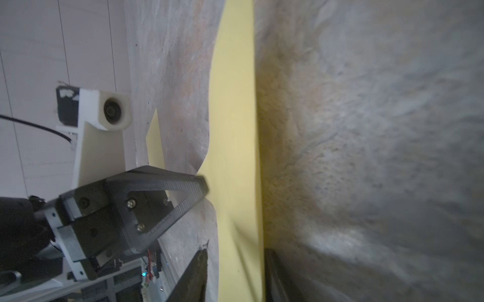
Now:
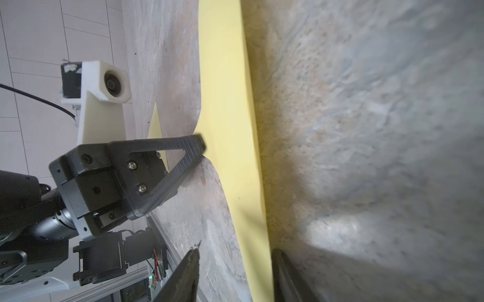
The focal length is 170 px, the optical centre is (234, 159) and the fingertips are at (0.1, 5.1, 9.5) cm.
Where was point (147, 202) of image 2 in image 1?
[145, 241]
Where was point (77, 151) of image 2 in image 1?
[73, 196]
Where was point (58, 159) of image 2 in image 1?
[53, 202]
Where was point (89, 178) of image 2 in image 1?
[85, 221]
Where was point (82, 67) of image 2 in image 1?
[80, 95]
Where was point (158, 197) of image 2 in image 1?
[156, 236]
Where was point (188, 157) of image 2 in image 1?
[189, 199]
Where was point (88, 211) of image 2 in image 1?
[84, 257]
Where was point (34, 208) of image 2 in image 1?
[30, 244]
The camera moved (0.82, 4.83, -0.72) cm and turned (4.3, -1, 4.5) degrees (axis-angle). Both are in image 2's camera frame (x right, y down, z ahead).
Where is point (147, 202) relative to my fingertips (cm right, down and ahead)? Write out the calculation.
Match in image 1: (145, 241)
Lens distortion: small
Corrected for the turn = (145, 241) rotated by (-4.3, 1, -4.5) degrees = (153, 263)
Parallax in y = 263 - 202 = 61 px
Pixels from centre = 263 - 159 = 104 px
Depth = (focal length · move down - pixels from centre · move ahead) / parallax = (170 · 4.83 - 104 · (-0.72)) / 61 = (821.1 - (-74.88)) / 61 = 895.98 / 61 = 14.7 cm
Right of the camera ≈ -7.5 cm
Down from the camera ≈ 3.4 cm
From the fingertips = (right, down, depth) - fingertips = (-7.5, 3.4, 14.7) - (0.1, 5.1, 9.5) = (-7.6, -1.7, 5.2) cm
Would closing now pinch that exact spot? no
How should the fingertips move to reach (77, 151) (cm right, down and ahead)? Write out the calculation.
Match in image 1: (73, 196)
Lens distortion: small
Corrected for the turn = (73, 196) rotated by (-4.3, 1, -4.5) degrees = (79, 221)
Parallax in y = 221 - 151 = 70 px
Pixels from centre = 221 - 159 = 62 px
Depth = (focal length · move down - pixels from centre · move ahead) / parallax = (170 · 4.83 - 62 · (-0.72)) / 70 = (821.1 - (-44.64)) / 70 = 865.74 / 70 = 12.4 cm
Right of the camera = (x - centre x) · depth / focal length = (77 - 234) · 12.4 / 170 = -11.5 cm
Down from the camera = (y - centre y) · depth / focal length = (151 - 159) · 12.4 / 170 = -0.6 cm
From the fingertips = (right, down, depth) - fingertips = (-11.5, -0.6, 12.4) - (0.1, 5.1, 9.5) = (-11.6, -5.7, 2.9) cm
Would closing now pinch that exact spot? no
